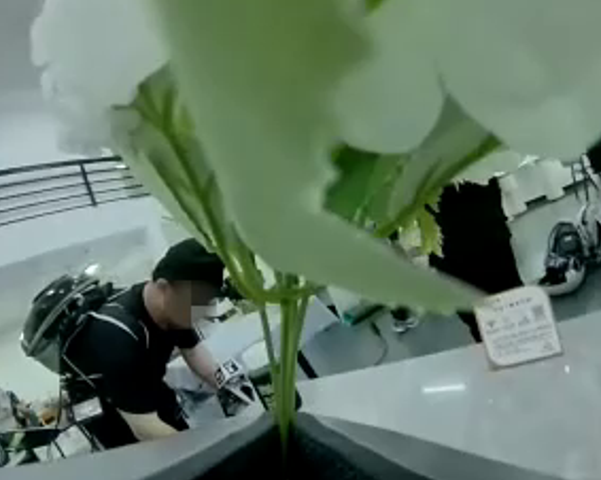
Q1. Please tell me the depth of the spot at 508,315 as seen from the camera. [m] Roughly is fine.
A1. 0.45

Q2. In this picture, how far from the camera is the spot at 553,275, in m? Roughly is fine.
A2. 1.97

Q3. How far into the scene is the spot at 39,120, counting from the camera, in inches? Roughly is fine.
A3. 150

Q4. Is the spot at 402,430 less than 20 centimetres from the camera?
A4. No

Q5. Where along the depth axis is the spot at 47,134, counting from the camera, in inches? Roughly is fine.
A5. 152

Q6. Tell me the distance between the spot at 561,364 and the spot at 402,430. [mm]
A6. 259

